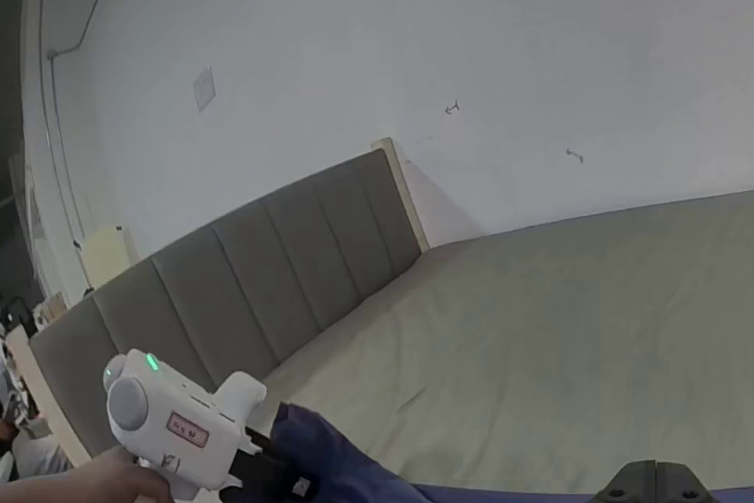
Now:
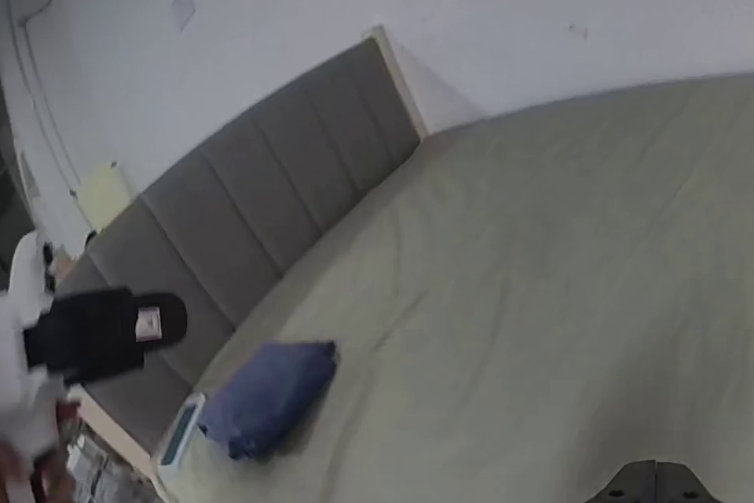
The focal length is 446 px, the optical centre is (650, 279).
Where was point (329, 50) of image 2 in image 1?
[339, 155]
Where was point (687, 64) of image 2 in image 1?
[676, 187]
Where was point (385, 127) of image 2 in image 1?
[388, 235]
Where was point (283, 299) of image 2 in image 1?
[279, 385]
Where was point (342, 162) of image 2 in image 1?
[346, 264]
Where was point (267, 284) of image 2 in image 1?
[263, 370]
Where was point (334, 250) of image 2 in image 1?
[334, 346]
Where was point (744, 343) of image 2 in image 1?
[734, 430]
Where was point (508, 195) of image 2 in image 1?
[507, 304]
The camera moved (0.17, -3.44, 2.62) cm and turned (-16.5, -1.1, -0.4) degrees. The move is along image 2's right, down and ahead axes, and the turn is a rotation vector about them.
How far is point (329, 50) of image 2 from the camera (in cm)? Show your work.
In image 1: (339, 155)
Lens distortion: too large to triangulate
Estimated depth: about 109.1 cm
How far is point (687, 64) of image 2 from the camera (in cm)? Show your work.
In image 1: (676, 187)
Lens distortion: too large to triangulate
Estimated depth: about 101.1 cm
